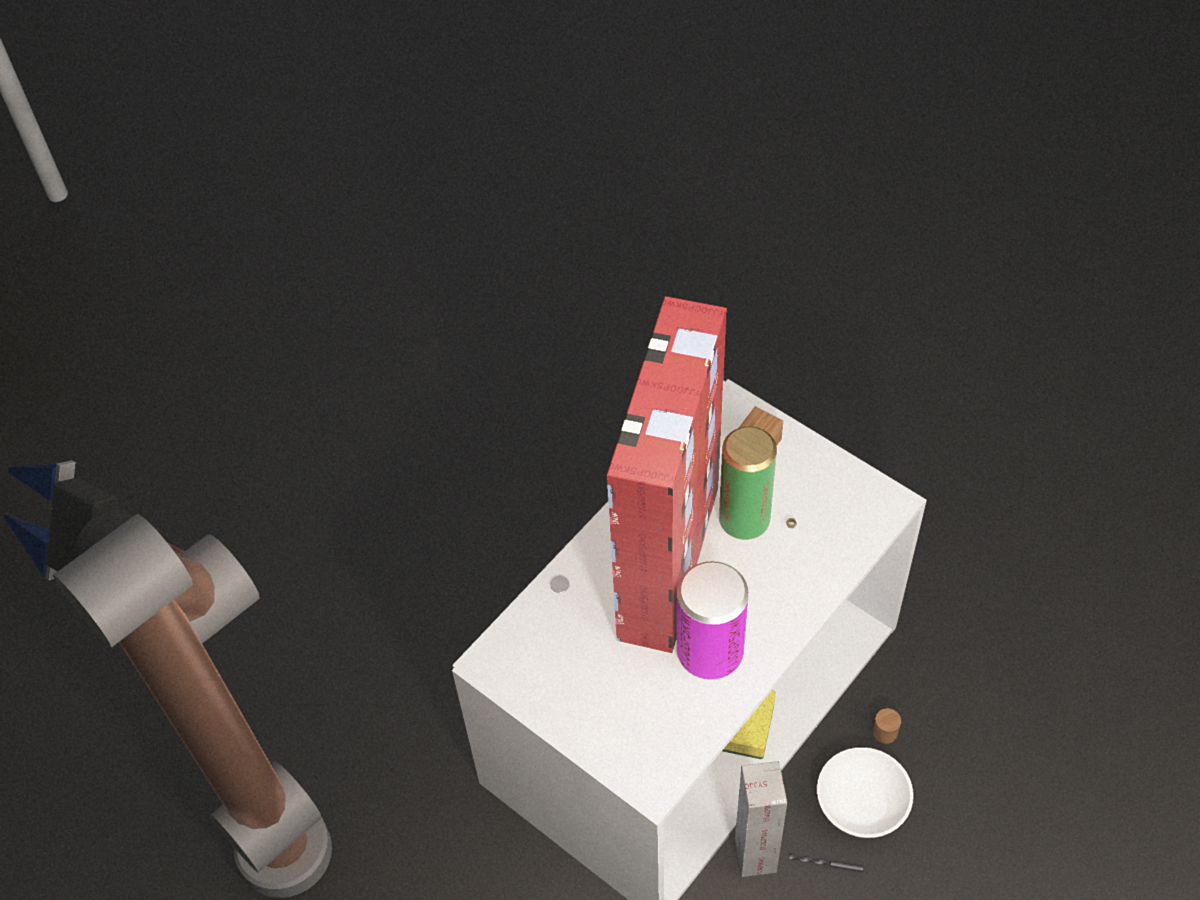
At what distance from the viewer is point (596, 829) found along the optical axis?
64.66 inches

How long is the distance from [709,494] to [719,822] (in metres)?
0.39

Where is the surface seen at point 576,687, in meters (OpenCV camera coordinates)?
(-0.023, 0.230, 1.583)

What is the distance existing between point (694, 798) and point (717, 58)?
3.915 feet

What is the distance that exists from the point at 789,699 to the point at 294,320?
858mm

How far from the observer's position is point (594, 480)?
205.1 cm

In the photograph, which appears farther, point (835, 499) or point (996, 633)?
point (996, 633)

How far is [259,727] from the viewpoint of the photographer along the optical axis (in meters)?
1.88

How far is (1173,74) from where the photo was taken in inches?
95.40

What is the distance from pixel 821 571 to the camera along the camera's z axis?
164.6 centimetres

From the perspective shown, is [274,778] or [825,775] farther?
[825,775]

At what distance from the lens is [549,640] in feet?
5.29

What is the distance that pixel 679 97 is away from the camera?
2.43 meters

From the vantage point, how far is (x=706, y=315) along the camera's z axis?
1458 mm

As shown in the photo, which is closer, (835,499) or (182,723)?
(182,723)

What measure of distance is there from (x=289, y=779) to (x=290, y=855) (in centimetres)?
10.2

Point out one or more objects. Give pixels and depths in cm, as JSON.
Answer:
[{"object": "can", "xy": [711, 619], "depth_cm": 148.3}]

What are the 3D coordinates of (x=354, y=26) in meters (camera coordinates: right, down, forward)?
(-0.383, -0.661, 2.547)
